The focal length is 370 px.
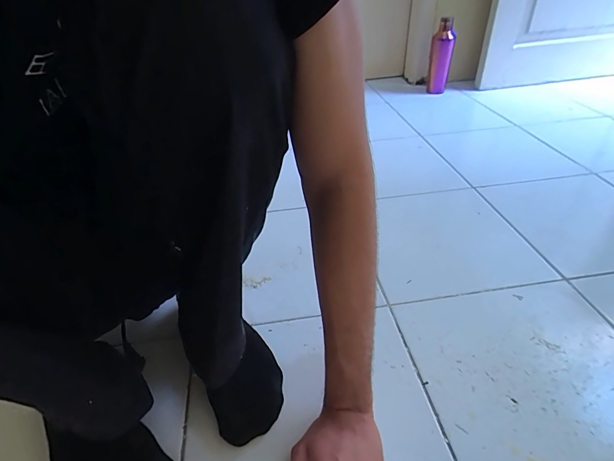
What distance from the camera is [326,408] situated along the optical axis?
1.352 feet

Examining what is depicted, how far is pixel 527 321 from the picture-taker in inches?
21.54

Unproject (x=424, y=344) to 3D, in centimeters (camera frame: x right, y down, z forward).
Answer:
(16.5, 15.9, 52.0)

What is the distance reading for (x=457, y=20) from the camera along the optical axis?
1287mm

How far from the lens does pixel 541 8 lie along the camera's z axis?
1.328m

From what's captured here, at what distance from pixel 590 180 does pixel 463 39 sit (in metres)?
0.707

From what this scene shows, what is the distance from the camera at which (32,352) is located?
13.52 inches

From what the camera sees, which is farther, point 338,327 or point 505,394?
point 505,394

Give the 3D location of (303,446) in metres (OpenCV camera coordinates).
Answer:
(-0.003, 0.226, 0.390)

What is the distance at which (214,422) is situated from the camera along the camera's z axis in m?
0.444

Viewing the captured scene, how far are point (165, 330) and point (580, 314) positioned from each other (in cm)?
61.2

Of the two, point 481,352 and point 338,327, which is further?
point 481,352

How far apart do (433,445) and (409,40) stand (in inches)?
57.70

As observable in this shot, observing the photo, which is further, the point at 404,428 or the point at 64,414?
the point at 404,428

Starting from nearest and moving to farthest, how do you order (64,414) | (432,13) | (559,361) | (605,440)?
(64,414) → (605,440) → (559,361) → (432,13)

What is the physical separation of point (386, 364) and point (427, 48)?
125.7 centimetres

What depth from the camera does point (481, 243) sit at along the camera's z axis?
792 millimetres

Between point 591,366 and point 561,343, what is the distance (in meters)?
0.040

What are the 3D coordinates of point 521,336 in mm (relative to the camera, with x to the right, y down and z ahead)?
(303, 151, 526)

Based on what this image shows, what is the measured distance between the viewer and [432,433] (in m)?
0.432

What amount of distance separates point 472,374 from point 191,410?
35.8cm

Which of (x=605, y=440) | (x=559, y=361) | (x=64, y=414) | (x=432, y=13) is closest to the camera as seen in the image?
(x=64, y=414)

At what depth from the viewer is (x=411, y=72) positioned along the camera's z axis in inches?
58.54
